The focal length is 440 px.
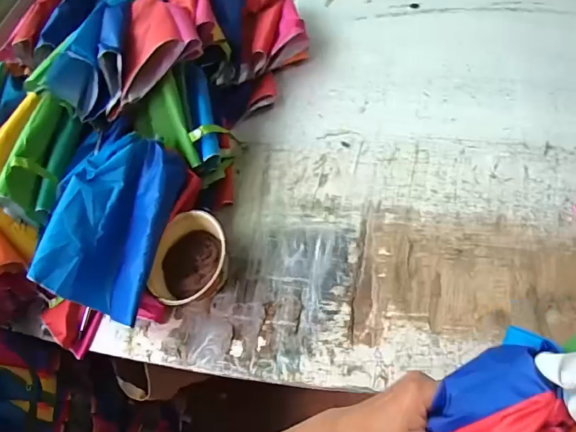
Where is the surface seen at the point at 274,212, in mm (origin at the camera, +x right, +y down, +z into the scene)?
(-22, -6, 710)

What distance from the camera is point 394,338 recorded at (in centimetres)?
56.9

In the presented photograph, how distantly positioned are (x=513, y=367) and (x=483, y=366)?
0.090 feet

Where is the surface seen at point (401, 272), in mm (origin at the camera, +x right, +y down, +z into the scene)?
(163, 81, 609)

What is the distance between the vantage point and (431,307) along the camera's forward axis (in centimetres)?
57.2

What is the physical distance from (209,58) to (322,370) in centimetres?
62.0

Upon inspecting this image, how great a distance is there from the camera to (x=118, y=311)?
63.0cm

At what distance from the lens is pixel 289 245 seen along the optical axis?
67.5 cm

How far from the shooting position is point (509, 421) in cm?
19.8

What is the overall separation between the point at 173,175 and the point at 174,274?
15.2cm

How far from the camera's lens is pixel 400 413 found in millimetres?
283

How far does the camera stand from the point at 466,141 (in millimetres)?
669

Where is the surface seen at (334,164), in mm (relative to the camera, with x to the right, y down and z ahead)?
(76, -85, 718)

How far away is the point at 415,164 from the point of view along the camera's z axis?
67.6 centimetres

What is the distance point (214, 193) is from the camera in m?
0.766
